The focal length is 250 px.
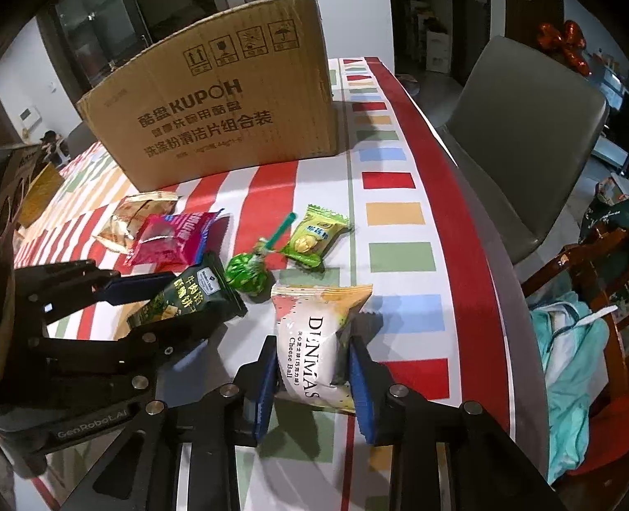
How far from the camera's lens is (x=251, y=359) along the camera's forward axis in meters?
0.13

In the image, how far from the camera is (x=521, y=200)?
1.366 feet

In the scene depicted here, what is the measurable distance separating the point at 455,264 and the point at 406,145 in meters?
0.13

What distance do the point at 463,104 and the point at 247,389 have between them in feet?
2.48

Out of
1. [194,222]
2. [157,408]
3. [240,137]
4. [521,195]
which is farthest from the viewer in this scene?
[521,195]

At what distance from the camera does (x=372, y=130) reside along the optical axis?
238mm

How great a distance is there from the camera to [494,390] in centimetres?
9.7

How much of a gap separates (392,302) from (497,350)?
7.1 cm

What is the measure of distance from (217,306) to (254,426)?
8.7cm

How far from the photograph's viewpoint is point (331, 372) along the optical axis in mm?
90

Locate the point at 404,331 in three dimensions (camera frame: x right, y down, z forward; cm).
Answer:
(4.8, 4.0, 12.6)

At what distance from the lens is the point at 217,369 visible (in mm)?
129

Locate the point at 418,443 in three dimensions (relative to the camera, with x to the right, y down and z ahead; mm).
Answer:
(28, 49, 49)

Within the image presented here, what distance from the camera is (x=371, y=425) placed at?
6.1 cm

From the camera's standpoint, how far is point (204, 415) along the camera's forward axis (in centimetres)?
5.9

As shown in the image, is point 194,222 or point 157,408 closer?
point 157,408

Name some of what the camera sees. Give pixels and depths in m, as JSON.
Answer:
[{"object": "cardboard box", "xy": [227, 110], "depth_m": 0.172}, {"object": "white packet", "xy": [313, 348], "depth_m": 0.094}]

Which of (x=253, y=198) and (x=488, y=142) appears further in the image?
(x=488, y=142)
